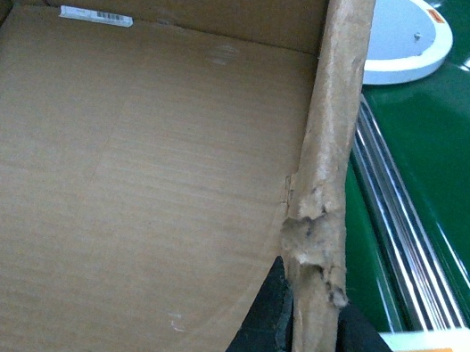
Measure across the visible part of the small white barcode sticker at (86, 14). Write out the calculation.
True size ≈ 7.0 cm
Endpoints: (60, 11), (133, 22)
Apparent size = √((133 - 60)² + (22 - 11)²) = 74 px
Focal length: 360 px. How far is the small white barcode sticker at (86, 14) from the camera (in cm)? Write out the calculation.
Distance = focal length · true size / apparent size = 360 · 7.0 / 74 = 34.1 cm
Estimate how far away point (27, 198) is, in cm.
26.0
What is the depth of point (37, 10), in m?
0.329
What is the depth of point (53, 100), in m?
0.295
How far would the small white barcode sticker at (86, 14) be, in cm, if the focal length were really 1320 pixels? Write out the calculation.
Distance = focal length · true size / apparent size = 1320 · 7.0 / 74 = 124.9 cm
